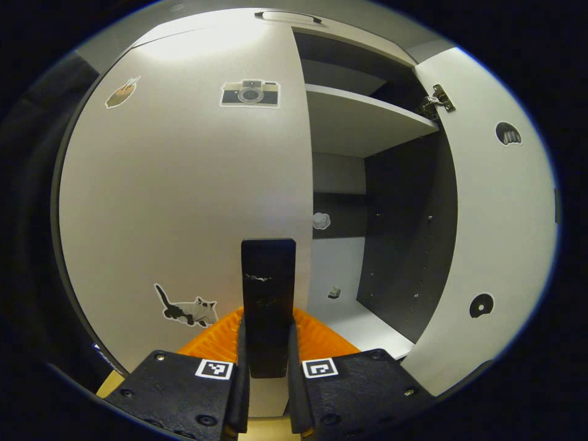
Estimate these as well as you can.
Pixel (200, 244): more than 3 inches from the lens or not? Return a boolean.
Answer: true
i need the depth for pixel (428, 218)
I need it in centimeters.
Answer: 27.6 centimeters
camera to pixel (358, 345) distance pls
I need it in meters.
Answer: 0.283 meters
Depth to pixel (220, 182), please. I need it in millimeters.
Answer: 130 millimeters
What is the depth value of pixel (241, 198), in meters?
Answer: 0.135 meters
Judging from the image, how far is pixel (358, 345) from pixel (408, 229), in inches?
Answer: 10.3 inches
